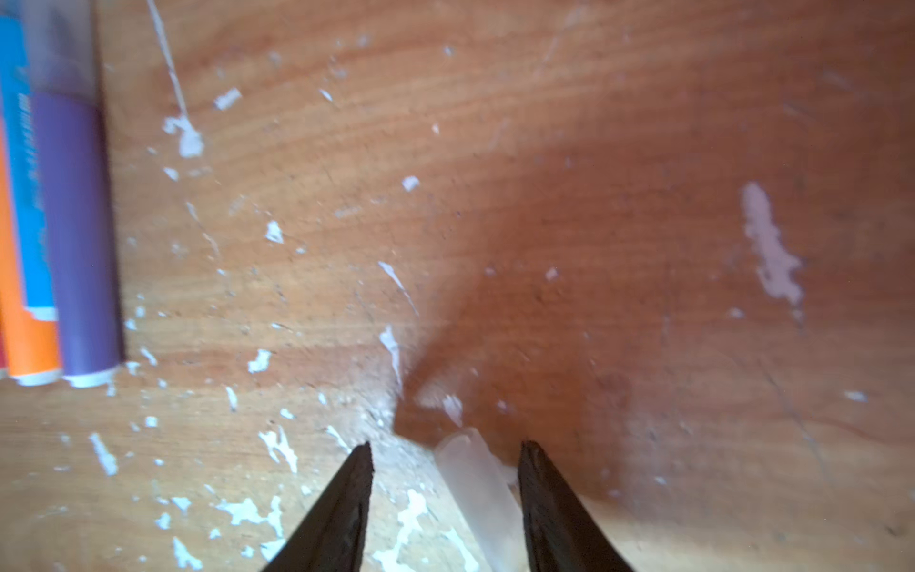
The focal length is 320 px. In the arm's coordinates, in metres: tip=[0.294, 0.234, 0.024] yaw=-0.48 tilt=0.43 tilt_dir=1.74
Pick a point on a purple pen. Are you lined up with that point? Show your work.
Purple pen: pixel (79, 237)
Going straight down, the gripper lands at: (449, 442)
Offset right in the picture ≈ -0.138 m
Offset up in the picture ≈ 0.060 m
Picture right, in the arm's axes = (cos(yaw), sin(yaw)) = (cos(-0.48), sin(-0.48)) = (0.887, -0.462)
Picture up, in the arm's axes = (-sin(yaw), cos(yaw)) = (0.462, 0.887)
Move = offset right · picture right + offset up · picture up = -0.138 · (0.887, -0.462) + 0.060 · (0.462, 0.887) = (-0.095, 0.117) m
New position = tip + move = (0.294, 0.234) + (-0.095, 0.117) = (0.199, 0.351) m
Length of the move = √((-0.095)² + 0.117²) = 0.151 m
Lined up (within 0.02 m)? 0.151 ≥ 0.02, so no
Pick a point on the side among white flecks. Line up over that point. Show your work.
Side among white flecks: pixel (189, 139)
Going straight down, the gripper lands at: (449, 442)
Offset right in the picture ≈ -0.093 m
Offset up in the picture ≈ 0.092 m
Picture right, in the arm's axes = (cos(yaw), sin(yaw)) = (cos(-0.48), sin(-0.48)) = (0.887, -0.462)
Picture up, in the arm's axes = (-sin(yaw), cos(yaw)) = (0.462, 0.887)
Move = offset right · picture right + offset up · picture up = -0.093 · (0.887, -0.462) + 0.092 · (0.462, 0.887) = (-0.040, 0.125) m
New position = tip + move = (0.294, 0.234) + (-0.040, 0.125) = (0.254, 0.359) m
Length of the move = √((-0.040)² + 0.125²) = 0.131 m
Lined up before moving (within 0.02 m)? 0.131 ≥ 0.02, so no
